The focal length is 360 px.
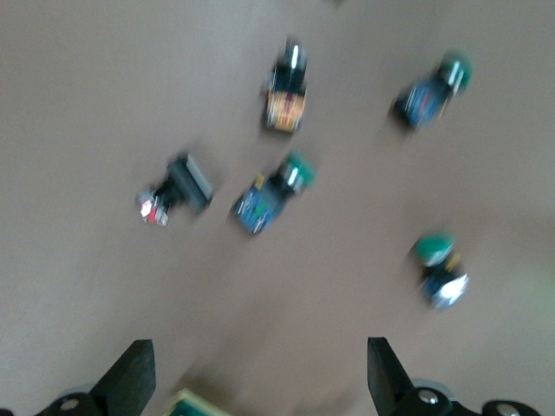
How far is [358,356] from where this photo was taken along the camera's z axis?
0.416 metres

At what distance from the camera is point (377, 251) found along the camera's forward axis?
404 millimetres

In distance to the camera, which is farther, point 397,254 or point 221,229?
point 397,254

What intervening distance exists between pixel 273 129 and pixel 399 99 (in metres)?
0.139

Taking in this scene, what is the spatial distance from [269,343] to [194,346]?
0.254 ft

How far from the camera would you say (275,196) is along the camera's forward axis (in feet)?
1.103

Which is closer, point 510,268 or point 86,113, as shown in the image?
point 86,113

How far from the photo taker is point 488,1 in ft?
1.299

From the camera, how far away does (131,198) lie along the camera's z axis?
1.105ft

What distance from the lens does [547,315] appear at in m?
0.477

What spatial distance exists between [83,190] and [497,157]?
44.9 cm

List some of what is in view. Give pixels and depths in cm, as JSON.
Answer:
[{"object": "load switch", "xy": [285, 91], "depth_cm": 32.8}]

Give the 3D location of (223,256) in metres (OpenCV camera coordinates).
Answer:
(-0.053, 0.049, 0.364)

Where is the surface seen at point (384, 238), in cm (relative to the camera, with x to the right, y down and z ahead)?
(12.0, 3.4, 40.4)

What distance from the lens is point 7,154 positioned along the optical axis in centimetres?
31.0

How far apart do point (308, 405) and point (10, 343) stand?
12.01 inches

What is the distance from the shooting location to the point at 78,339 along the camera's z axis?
0.341m

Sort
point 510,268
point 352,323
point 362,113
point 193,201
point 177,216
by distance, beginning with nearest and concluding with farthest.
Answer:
point 193,201, point 177,216, point 362,113, point 352,323, point 510,268
